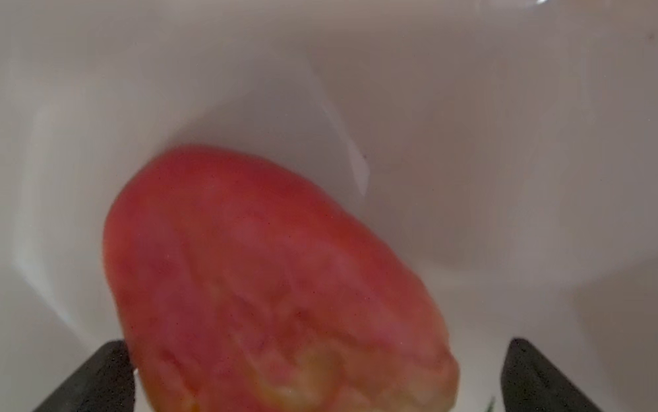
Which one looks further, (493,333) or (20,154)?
(493,333)

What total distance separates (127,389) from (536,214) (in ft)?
0.32

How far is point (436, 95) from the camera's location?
10.0cm

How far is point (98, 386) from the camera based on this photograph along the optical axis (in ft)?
0.29

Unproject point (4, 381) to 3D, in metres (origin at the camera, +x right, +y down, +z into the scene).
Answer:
(-0.069, 0.034, 0.100)

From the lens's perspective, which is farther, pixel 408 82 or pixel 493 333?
pixel 493 333

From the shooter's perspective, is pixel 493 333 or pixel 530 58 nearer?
pixel 530 58

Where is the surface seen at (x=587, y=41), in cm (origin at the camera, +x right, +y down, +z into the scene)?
(5.3, -3.2, 8.8)

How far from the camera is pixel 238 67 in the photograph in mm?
90

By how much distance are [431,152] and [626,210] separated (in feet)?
0.15

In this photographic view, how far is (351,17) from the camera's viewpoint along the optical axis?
0.292 feet

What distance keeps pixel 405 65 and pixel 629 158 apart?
5.2cm

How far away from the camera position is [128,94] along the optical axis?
0.09 metres

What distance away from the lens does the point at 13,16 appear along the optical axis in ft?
0.24

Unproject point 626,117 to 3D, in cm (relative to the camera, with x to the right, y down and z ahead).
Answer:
(6.4, -1.8, 9.5)

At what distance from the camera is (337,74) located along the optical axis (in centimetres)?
9.5

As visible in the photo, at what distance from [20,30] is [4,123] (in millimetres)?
17

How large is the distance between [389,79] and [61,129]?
69 millimetres

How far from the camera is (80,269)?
98mm

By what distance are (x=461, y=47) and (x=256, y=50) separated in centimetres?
4.5

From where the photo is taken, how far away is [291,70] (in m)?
0.09
